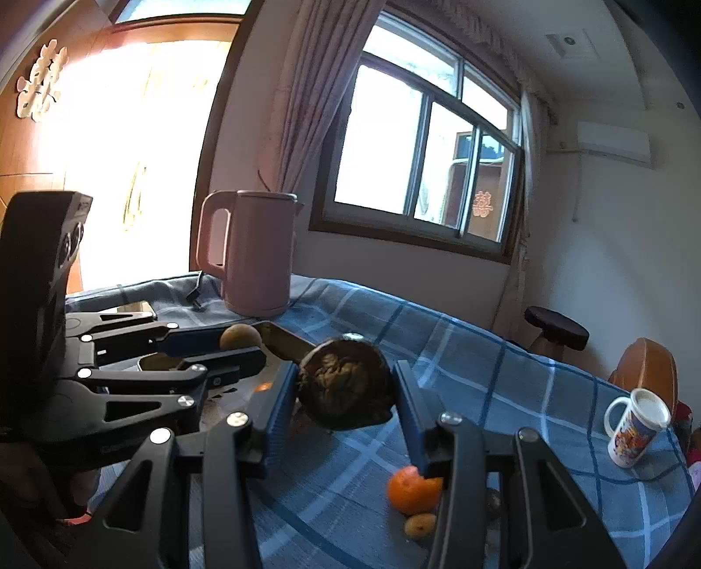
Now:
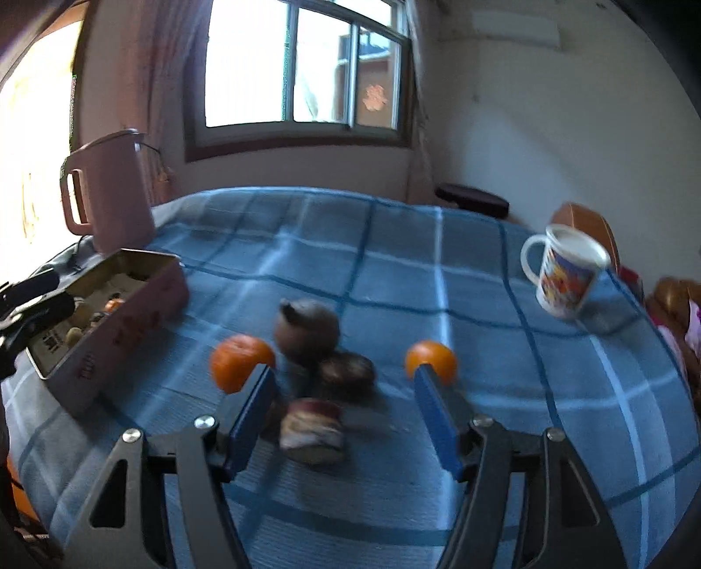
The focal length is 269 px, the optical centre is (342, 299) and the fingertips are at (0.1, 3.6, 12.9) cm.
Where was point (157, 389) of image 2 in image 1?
[321, 490]
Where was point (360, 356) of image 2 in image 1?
[496, 491]
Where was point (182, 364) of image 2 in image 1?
[347, 471]
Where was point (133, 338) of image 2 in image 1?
[292, 430]
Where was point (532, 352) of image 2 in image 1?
[597, 495]
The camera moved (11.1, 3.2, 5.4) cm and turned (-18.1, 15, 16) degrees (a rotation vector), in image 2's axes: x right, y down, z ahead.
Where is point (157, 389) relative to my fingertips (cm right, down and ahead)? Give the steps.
In image 1: (321, 490)
Lens distortion: too large to triangulate
Depth ≈ 16.5 cm
Right of the camera ≈ -14.5 cm
Down from the camera ≈ 7.0 cm
Offset = (right, down, depth) − fingertips = (-14.5, 7.0, 16.5) − (0.1, 3.6, 12.9) = (-14.6, 3.4, 3.6) cm
Would closing now pinch that exact spot? no
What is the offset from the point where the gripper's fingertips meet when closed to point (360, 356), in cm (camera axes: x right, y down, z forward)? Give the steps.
In image 1: (496, 491)
Lens distortion: too large to triangulate
Depth ≈ 18.6 cm
Right of the camera = (x − centre x) × depth ÷ focal length = (360 − 342) × 18.6 ÷ 269 = 1.2 cm
Down from the camera = (y − centre y) × depth ÷ focal length = (356 − 299) × 18.6 ÷ 269 = 3.9 cm
Offset = (right, down, depth) − fingertips = (1.2, 3.9, 18.6) − (0.1, 3.6, 12.9) = (1.1, 0.3, 5.7) cm
Would closing now pinch that exact spot? no
